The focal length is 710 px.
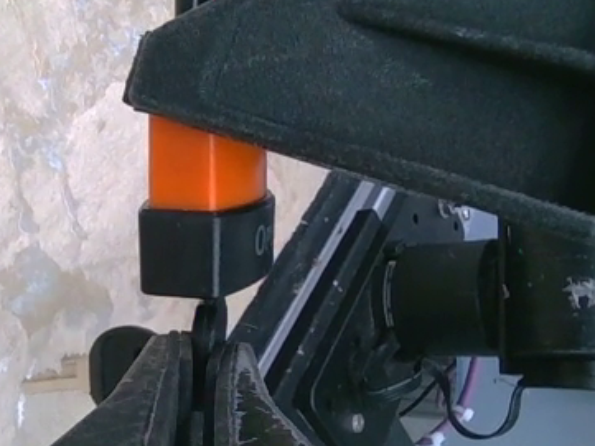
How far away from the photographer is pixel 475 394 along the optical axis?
48.4 centimetres

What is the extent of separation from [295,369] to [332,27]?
0.246 meters

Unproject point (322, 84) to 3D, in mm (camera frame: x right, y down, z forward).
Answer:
(4, -22, 113)

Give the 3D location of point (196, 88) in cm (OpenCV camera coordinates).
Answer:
(-1.6, -2.2, 11.5)

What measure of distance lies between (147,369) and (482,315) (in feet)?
0.875

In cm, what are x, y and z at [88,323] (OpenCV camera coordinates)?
(-7.6, 3.6, 25.1)

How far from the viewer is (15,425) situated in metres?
0.223

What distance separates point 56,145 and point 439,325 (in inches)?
8.49

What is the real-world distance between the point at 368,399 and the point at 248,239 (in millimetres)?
270

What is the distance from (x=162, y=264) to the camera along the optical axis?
123 millimetres

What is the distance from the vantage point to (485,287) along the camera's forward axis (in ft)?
1.177

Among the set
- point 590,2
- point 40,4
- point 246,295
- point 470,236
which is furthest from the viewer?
point 470,236

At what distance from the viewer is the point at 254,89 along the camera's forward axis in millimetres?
114

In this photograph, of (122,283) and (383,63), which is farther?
(122,283)

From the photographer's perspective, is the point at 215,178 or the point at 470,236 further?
the point at 470,236

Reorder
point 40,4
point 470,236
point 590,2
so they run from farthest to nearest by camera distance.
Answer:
1. point 470,236
2. point 40,4
3. point 590,2

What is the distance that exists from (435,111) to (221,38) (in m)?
0.036

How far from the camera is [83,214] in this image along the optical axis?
0.833 ft

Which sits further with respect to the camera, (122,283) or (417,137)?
(122,283)

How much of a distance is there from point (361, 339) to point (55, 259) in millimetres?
187

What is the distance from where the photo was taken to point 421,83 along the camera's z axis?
0.366 ft

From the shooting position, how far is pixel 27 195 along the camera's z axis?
0.772 feet

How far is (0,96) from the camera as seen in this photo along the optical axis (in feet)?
0.756
